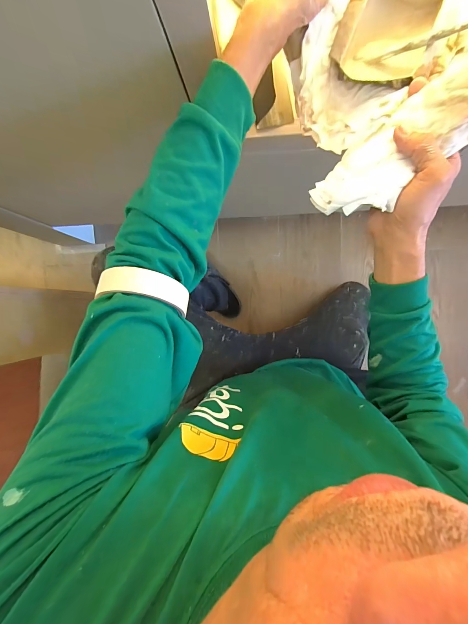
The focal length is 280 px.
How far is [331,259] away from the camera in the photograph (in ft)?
2.91

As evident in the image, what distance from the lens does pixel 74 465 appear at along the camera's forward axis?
0.18 m

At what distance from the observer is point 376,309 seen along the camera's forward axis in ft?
1.14

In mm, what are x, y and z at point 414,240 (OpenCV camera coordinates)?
(190, -75, 287)

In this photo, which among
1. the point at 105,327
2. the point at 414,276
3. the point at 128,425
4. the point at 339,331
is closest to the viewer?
the point at 128,425

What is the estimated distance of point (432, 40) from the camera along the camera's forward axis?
261 mm

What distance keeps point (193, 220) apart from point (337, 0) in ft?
0.82

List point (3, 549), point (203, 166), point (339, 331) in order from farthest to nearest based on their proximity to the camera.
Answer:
1. point (339, 331)
2. point (203, 166)
3. point (3, 549)

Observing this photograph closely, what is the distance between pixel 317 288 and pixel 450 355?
0.48 metres

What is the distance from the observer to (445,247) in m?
0.85

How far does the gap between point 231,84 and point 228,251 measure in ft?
2.24

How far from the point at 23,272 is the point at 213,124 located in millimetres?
1040

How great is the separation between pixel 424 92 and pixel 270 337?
466mm

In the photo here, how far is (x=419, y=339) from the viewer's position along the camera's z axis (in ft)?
1.08

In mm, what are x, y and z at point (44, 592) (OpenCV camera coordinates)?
(-96, 143, 143)

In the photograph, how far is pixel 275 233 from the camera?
3.005 feet

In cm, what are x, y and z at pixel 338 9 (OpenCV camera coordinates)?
(10.2, -29.2, 27.8)

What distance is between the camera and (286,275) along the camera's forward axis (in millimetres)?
926

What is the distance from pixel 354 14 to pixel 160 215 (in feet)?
0.88

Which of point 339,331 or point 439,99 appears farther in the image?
point 339,331

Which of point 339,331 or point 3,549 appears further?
point 339,331

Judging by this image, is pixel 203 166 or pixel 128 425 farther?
pixel 203 166

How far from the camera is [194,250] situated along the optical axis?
30.0 cm
